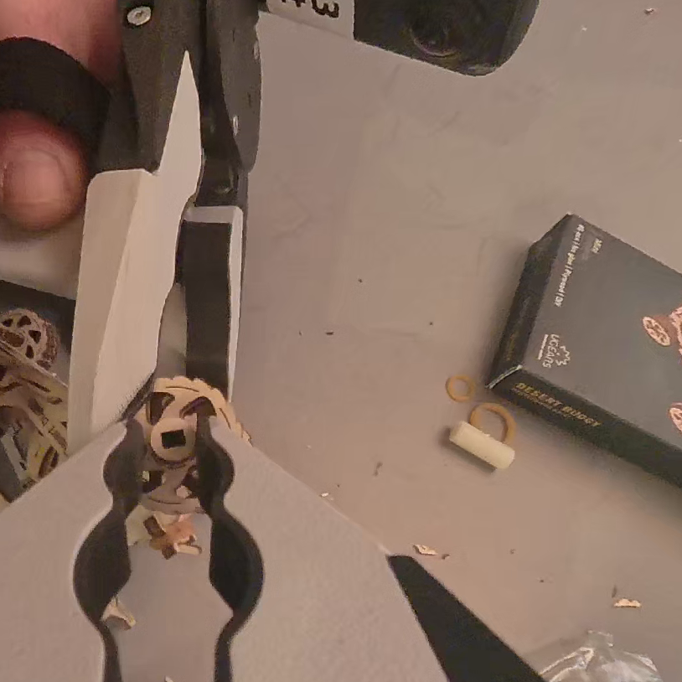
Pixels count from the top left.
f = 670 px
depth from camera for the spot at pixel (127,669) Close to 202mm.
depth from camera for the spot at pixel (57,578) Close to 79mm.
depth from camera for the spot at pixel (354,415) Close to 291mm.
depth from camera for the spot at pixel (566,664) Close to 264mm.
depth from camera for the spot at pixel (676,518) Close to 332mm.
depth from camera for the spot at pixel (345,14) Close to 237mm.
